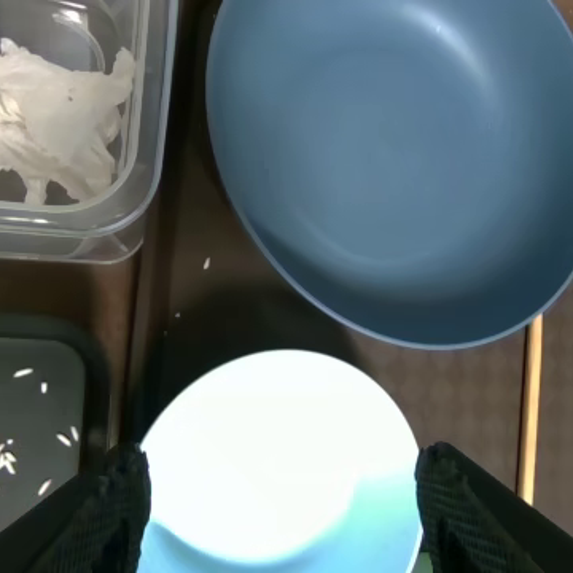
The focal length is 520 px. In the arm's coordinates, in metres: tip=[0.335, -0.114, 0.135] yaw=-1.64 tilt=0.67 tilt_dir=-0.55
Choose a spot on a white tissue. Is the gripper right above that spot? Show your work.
White tissue: at (2, 112)
Going straight down, the gripper lands at: (184, 411)
Offset right in the picture ≈ -0.066 m
Offset up in the picture ≈ 0.102 m
Picture right, in the arm's axes = (cos(yaw), sin(yaw)) = (cos(-1.64), sin(-1.64)) = (-0.069, -0.998)
Picture up, in the arm's axes = (-sin(yaw), cos(yaw)) = (0.998, -0.069)
Move = offset right · picture right + offset up · picture up = -0.066 · (-0.069, -0.998) + 0.102 · (0.998, -0.069) = (0.106, 0.059) m
New position = tip + move = (0.335, -0.114) + (0.106, 0.059) = (0.441, -0.055) m
Distance to move = √(0.106² + 0.059²) = 0.121 m
Lined up (within 0.02 m)? 0.121 ≥ 0.02, so no
